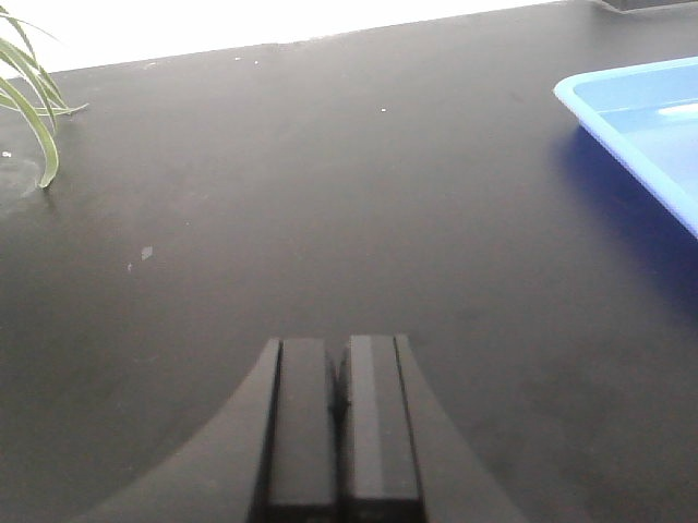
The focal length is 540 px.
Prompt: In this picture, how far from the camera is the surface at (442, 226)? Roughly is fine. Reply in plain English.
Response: It's about 36 centimeters away.

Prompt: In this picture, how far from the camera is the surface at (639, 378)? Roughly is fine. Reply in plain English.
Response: It's about 25 centimeters away.

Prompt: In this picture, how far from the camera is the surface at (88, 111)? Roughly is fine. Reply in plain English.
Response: It's about 63 centimeters away.

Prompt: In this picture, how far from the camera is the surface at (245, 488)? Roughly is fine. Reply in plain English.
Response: It's about 7 centimeters away.

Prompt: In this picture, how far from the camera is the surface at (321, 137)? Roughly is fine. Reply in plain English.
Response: It's about 50 centimeters away.

